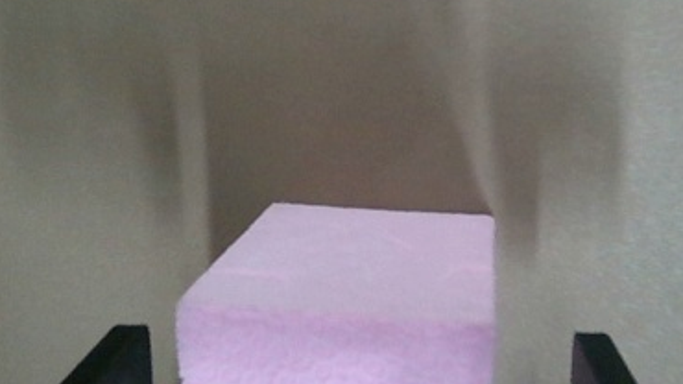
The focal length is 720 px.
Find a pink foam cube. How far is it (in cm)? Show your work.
Pixel: (336, 368)
Edge pixels: (179, 369), (490, 369)
Size in the image = 490 - 179 = 311 px
Real size ≈ 5.5 cm
Depth = focal length * real size / size in the image = 720 * 5.5 / 311 = 12.7 cm
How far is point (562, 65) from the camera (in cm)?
17.3
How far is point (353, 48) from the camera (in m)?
0.179
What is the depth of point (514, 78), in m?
0.175
